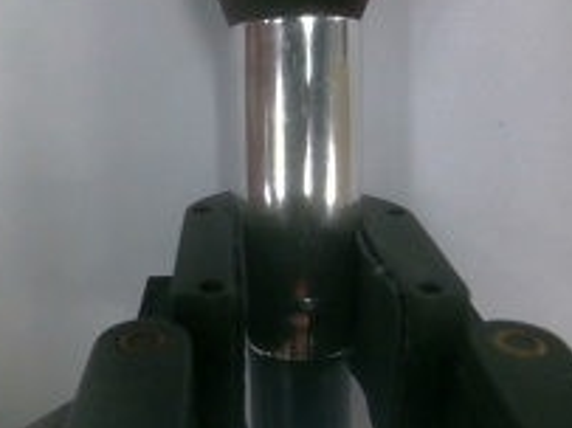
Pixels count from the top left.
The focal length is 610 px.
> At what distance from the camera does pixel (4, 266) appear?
10.8 centimetres
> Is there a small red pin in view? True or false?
false
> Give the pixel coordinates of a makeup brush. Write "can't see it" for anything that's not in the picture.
(294, 83)
